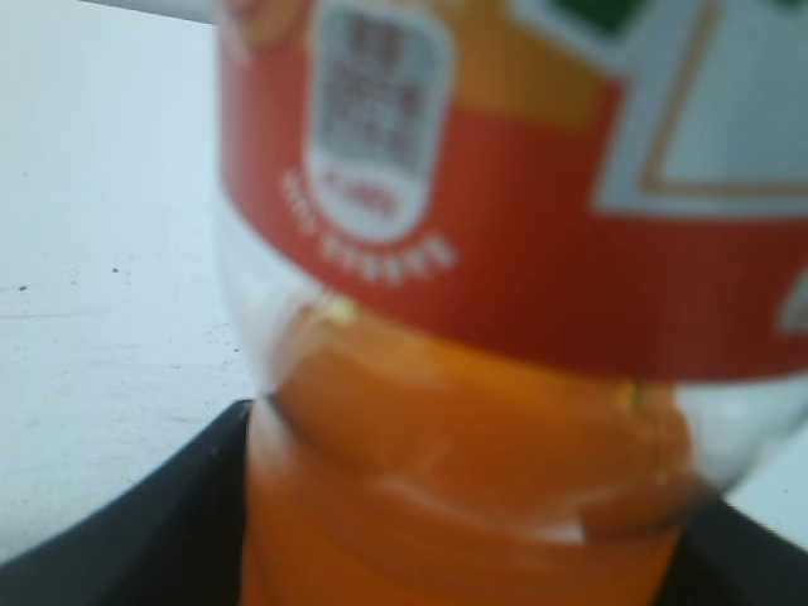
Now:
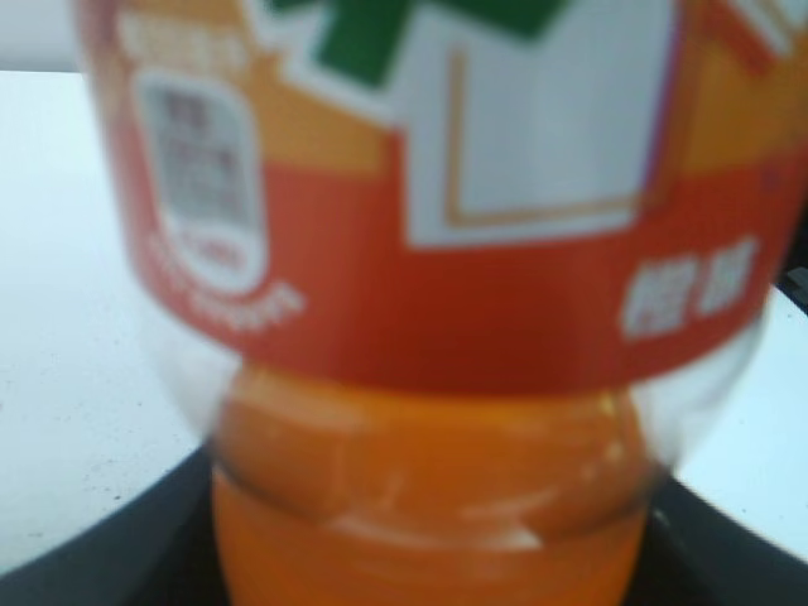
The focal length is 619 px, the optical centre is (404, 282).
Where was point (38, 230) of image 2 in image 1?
[132, 155]
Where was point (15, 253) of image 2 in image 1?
[116, 170]
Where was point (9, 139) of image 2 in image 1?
[90, 74]
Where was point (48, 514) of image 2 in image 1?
[185, 365]
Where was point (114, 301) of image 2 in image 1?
[208, 220]
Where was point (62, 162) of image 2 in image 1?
[142, 101]
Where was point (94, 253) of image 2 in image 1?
[184, 180]
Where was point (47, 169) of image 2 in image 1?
[129, 105]
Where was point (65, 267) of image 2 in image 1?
[161, 188]
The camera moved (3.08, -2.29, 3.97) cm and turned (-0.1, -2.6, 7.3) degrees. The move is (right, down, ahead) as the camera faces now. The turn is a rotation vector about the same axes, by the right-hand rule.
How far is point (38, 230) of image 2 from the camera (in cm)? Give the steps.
Match in image 1: (132, 155)
Lens distortion: small
With the camera's turn undone = (132, 155) rotated by (0.1, 2.6, -7.3) degrees = (151, 189)
Disparity in x = 151 - 38 = 113 px
Pixels from centre = 151 - 404 = -253 px
Depth = (focal length * move right - pixels from centre * move ahead) / disparity = (619 * 3.08 - (-253) * 3.97) / 113 = (1906.52 - (-1004.41)) / 113 = 2910.93 / 113 = 25.8 cm
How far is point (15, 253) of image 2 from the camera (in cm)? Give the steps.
Match in image 1: (116, 170)
Lens distortion: small
With the camera's turn undone = (116, 170) rotated by (0.1, 2.6, -7.3) degrees = (138, 206)
Disparity in x = 138 - 15 = 123 px
Pixels from centre = 138 - 404 = -266 px
Depth = (focal length * move right - pixels from centre * move ahead) / disparity = (619 * 3.08 - (-266) * 3.97) / 123 = (1906.52 - (-1056.02)) / 123 = 2962.54 / 123 = 24.1 cm
